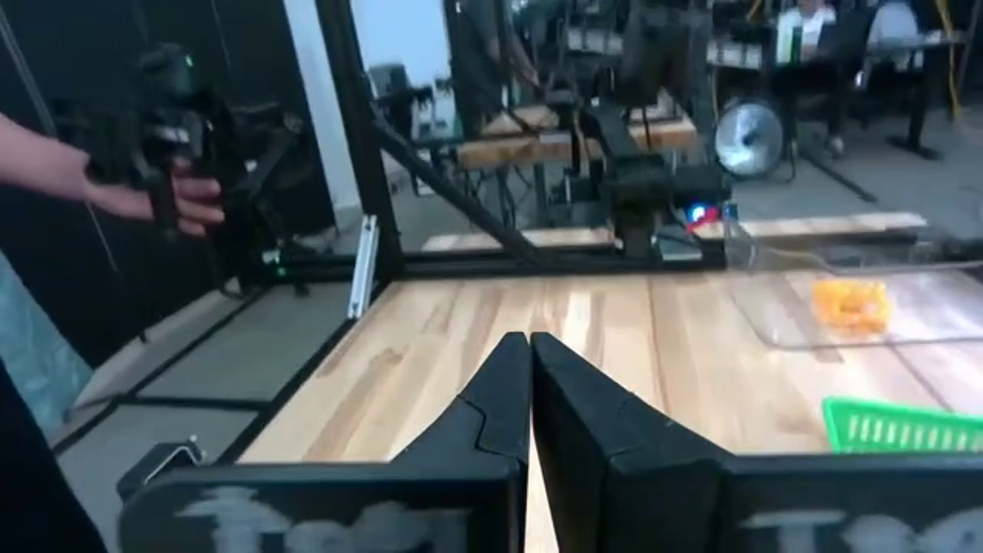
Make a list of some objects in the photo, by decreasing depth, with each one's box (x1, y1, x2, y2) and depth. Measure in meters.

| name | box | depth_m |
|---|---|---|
| silver round fan | [714, 100, 785, 178] | 3.695 |
| wooden workbench | [458, 97, 696, 169] | 1.661 |
| clear plastic container | [723, 215, 983, 349] | 0.538 |
| orange object | [813, 280, 891, 335] | 0.525 |
| wooden workbench | [241, 214, 983, 553] | 0.522 |
| green plastic basket | [823, 398, 983, 453] | 0.336 |

